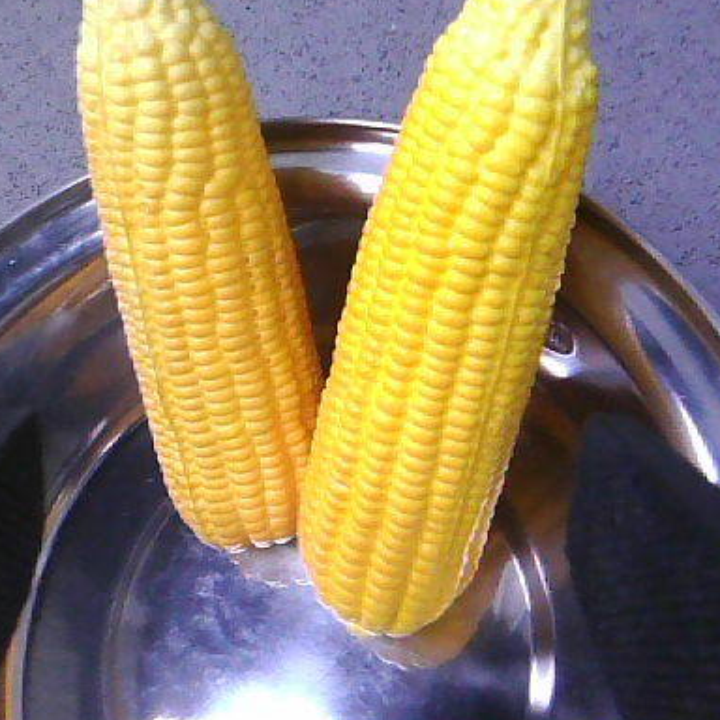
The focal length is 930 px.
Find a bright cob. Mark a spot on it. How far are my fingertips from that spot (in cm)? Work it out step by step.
Where the fingertips would meet: at (319, 478), depth ≈ 12.0 cm
Bright cob: at (443, 323), depth ≈ 19.5 cm
Ahead = object depth - fingertip depth = 19.5 - 12.0 = 7.5 cm
Right of the fingertips ≈ 2.6 cm
Down from the fingertips ≈ -1.4 cm
Distance = √(ahead² + right² + down²) = √(7.5² + 2.6² + (-1.4)²) = 8.1 cm
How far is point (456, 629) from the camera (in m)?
0.28
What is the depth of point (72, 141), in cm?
49.0
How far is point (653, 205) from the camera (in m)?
0.39
